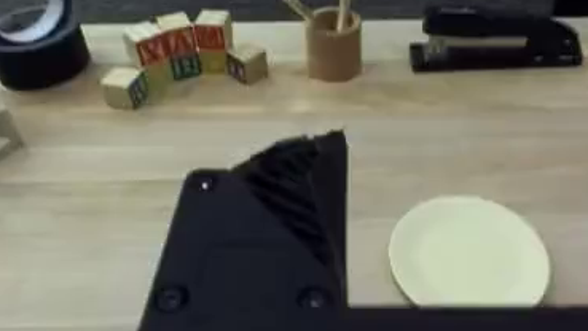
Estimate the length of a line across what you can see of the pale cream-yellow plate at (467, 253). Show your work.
Physical size ≈ 11.5 cm
Opposite edges: (389, 250), (545, 250)
Size in pixels = 545 - 389 = 156 px
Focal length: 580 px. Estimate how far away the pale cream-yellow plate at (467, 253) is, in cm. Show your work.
Distance from the camera = focal length · physical size / size in pixels = 580 · 11.5 / 156 = 42.8 cm
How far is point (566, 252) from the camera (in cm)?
43.6
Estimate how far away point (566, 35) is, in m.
0.619
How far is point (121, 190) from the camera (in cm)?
49.1
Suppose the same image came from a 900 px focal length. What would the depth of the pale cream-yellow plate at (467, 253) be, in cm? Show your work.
Distance from the camera = focal length · physical size / size in pixels = 900 · 11.5 / 156 = 66.3 cm
